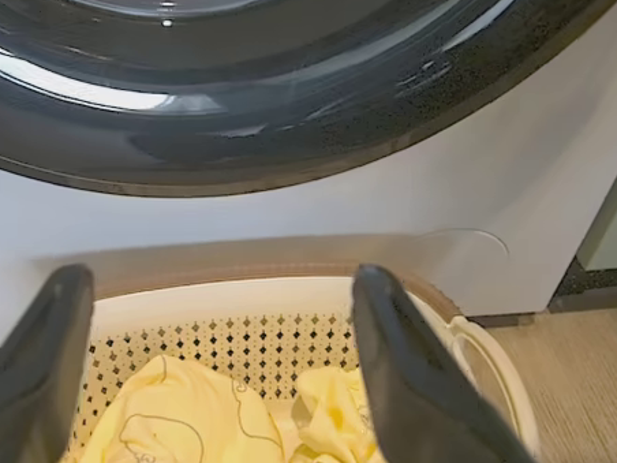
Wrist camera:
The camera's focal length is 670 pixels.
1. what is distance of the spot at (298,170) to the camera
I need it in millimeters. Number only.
374
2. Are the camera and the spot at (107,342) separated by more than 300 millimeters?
Yes.
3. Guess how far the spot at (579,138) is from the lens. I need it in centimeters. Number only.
45.5
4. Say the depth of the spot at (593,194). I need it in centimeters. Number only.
50.1
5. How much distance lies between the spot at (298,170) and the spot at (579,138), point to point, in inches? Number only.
7.9
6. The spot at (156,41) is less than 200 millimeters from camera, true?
No.
